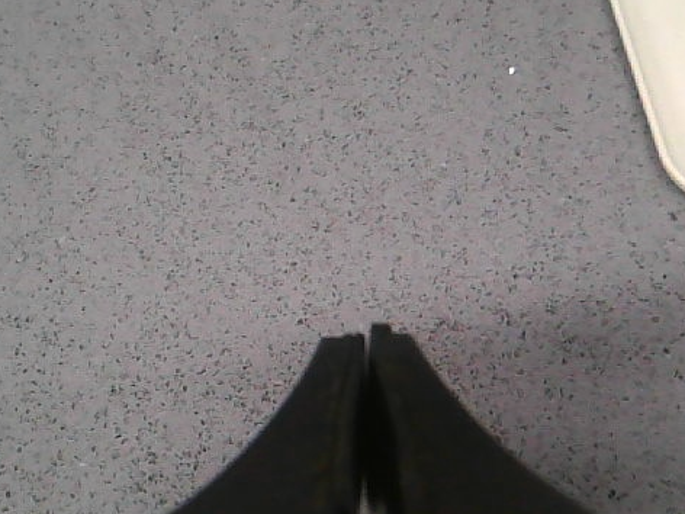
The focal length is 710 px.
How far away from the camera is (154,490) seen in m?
0.34

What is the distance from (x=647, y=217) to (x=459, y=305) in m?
0.09

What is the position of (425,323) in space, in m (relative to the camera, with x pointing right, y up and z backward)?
(0.039, -0.030, -0.329)

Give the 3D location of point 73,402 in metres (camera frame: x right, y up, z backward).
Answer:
(-0.133, -0.072, -0.364)

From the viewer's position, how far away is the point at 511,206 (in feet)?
1.10

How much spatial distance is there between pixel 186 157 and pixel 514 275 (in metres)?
0.19

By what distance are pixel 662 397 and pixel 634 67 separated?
0.15 m

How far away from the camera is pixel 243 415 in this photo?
338 mm

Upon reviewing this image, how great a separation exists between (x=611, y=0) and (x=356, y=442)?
32.0 centimetres

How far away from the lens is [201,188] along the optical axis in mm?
388

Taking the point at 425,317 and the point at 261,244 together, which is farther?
the point at 261,244

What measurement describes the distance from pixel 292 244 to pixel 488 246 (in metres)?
0.10

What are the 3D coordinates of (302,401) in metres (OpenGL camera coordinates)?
(-0.005, -0.019, -0.097)

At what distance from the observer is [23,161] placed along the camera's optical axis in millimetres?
428

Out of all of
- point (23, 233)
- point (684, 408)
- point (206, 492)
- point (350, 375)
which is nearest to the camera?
point (206, 492)

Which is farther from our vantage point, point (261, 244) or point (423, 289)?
point (261, 244)

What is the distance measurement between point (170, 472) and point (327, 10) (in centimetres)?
26.1

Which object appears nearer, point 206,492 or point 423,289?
point 206,492

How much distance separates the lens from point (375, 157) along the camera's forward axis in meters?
0.37

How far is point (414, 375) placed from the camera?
0.10m

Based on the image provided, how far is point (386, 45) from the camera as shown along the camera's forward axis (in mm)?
388

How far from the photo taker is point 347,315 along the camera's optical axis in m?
0.34

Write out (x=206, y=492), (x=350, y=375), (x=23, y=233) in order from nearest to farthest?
(x=206, y=492), (x=350, y=375), (x=23, y=233)
